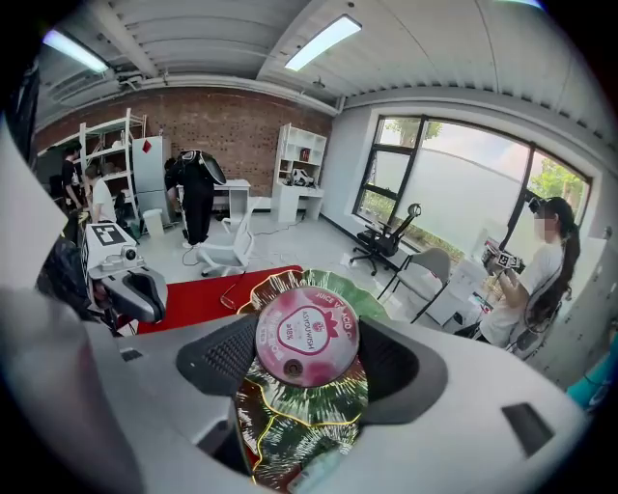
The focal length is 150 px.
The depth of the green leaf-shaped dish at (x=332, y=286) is 19.7 cm.
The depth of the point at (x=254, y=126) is 233.8 cm.
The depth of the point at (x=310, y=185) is 310.0 cm.
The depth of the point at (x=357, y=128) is 242.5 cm.
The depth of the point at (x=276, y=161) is 283.5 cm.
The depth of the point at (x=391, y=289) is 181.1 cm.
